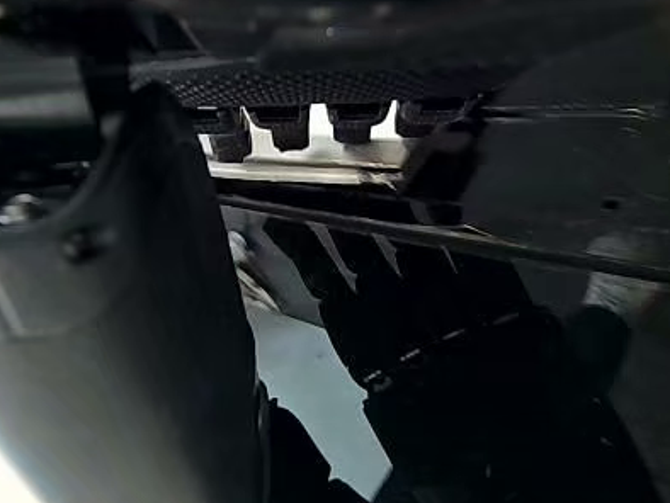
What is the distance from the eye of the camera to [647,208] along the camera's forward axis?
0.310ft

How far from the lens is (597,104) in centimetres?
9.5

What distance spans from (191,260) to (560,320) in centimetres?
9.0

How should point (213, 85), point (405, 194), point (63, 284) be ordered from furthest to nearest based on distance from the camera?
point (405, 194)
point (213, 85)
point (63, 284)

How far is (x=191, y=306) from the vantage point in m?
0.060

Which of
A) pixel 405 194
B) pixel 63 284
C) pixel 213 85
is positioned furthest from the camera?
pixel 405 194

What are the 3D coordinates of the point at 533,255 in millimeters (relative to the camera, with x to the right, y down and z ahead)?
(39, 1, 102)

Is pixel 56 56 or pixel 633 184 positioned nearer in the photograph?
pixel 56 56

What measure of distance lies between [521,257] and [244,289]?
2.44 inches

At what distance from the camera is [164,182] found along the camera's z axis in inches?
2.26

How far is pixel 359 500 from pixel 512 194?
68mm

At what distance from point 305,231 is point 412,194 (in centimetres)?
3.0

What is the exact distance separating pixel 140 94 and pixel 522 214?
0.240 feet

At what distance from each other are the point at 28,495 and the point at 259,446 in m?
0.055

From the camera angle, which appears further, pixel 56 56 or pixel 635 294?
pixel 635 294

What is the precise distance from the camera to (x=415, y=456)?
111 mm

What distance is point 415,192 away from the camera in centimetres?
10.7

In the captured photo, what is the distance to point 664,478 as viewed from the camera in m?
0.139

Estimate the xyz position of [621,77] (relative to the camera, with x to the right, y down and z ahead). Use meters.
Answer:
(0.051, -0.031, 0.092)

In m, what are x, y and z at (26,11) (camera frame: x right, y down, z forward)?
(-0.032, -0.025, 0.053)

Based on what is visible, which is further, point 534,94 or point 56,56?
point 534,94

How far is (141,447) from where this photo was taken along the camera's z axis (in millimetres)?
61

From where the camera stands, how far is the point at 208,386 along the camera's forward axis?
0.207 ft
